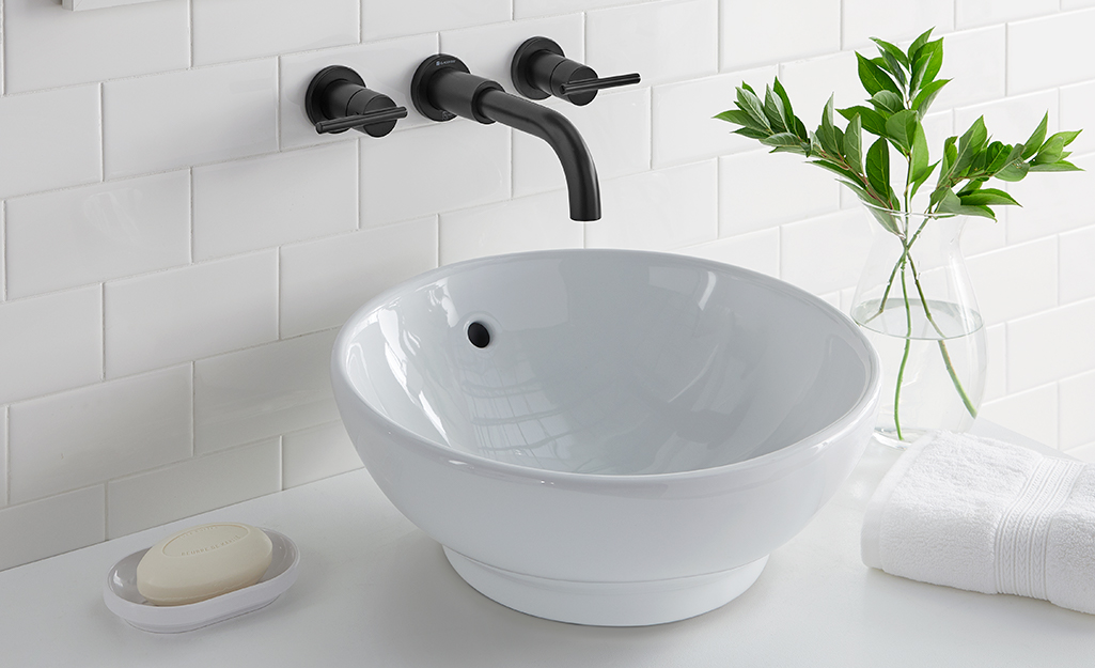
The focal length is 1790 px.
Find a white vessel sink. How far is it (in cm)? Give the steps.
Pixel: (604, 425)
Edge pixels: (341, 412), (866, 438)
Apparent size = √((866 - 341)² + (438 - 412)²) = 526 px
Real size ≈ 40.5 cm
Distance = focal length · real size / apparent size = 1790 · 40.5 / 526 = 137.8 cm
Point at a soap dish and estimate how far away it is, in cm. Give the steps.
Pixel: (200, 610)
Edge pixels: (110, 608), (296, 577)
Apparent size = √((296 - 110)² + (608 - 577)²) = 189 px
Real size ≈ 13.2 cm
Distance = focal length · real size / apparent size = 1790 · 13.2 / 189 = 125.0 cm
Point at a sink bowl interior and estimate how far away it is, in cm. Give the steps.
Pixel: (608, 360)
Edge pixels: (349, 356), (866, 369)
Apparent size = √((866 - 349)² + (369 - 356)²) = 517 px
Real size ≈ 41.1 cm
Distance = focal length · real size / apparent size = 1790 · 41.1 / 517 = 142.3 cm
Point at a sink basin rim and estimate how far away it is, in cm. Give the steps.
Pixel: (576, 477)
Edge pixels: (331, 371), (878, 389)
Apparent size = √((878 - 331)² + (389 - 371)²) = 547 px
Real size ≈ 36.3 cm
Distance = focal length · real size / apparent size = 1790 · 36.3 / 547 = 118.8 cm
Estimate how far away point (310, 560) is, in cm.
133.8
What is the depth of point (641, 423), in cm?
143.1
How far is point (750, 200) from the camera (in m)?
1.671
